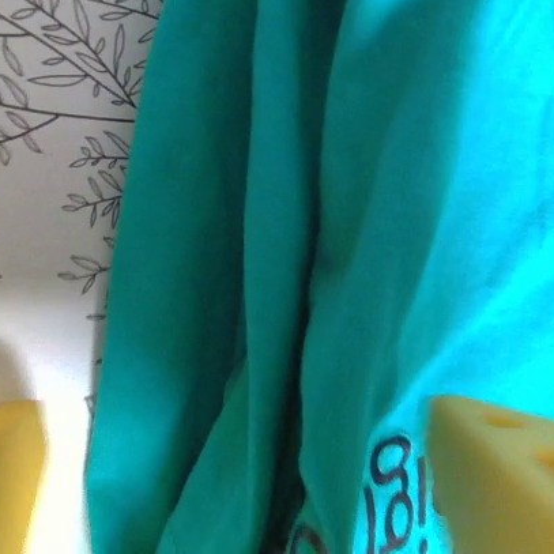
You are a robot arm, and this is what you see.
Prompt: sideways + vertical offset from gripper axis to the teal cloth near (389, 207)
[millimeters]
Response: It's 26 millimeters to the right and 35 millimeters up.

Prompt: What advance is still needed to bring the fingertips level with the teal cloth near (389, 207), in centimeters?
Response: 1.5 centimeters more.

